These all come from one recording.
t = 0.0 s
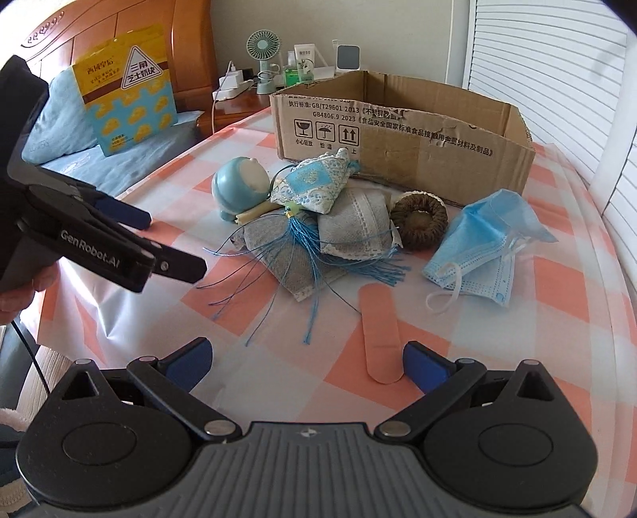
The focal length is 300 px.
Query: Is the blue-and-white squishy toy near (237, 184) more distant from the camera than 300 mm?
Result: No.
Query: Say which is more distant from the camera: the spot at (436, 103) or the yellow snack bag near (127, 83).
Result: The yellow snack bag near (127, 83).
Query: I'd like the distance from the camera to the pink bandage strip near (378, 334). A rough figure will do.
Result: 161 mm.
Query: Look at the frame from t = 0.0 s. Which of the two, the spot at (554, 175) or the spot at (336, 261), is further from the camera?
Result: The spot at (554, 175).
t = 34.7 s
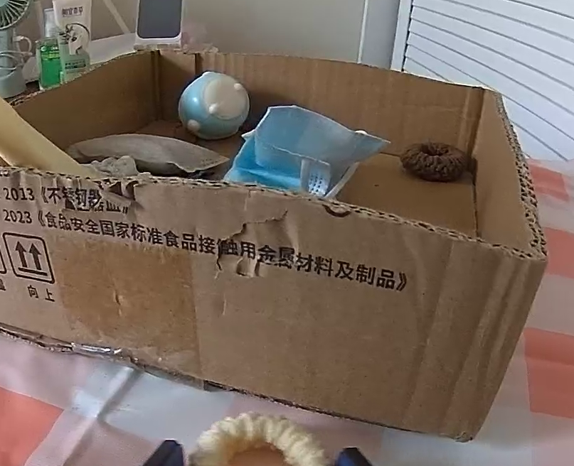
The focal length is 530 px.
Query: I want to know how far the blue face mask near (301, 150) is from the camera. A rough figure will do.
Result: 218 mm.
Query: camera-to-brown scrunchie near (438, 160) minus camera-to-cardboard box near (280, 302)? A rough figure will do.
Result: 172 mm.
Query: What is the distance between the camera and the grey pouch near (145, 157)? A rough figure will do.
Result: 271 mm.
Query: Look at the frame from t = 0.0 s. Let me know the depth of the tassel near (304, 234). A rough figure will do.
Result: 191 mm.
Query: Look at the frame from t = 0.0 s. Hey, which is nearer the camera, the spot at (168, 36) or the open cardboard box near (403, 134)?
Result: The open cardboard box near (403, 134).
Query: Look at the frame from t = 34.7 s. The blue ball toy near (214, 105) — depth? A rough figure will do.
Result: 337 mm.
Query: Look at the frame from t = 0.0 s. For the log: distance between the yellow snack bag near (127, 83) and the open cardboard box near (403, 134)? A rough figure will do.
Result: 701 mm.
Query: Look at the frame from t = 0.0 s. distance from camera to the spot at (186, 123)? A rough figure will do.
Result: 692 mm.
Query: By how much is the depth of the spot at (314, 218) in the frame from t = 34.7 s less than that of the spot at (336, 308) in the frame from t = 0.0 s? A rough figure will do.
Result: 40 mm.
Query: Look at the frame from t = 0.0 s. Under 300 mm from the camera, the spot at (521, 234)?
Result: Yes.
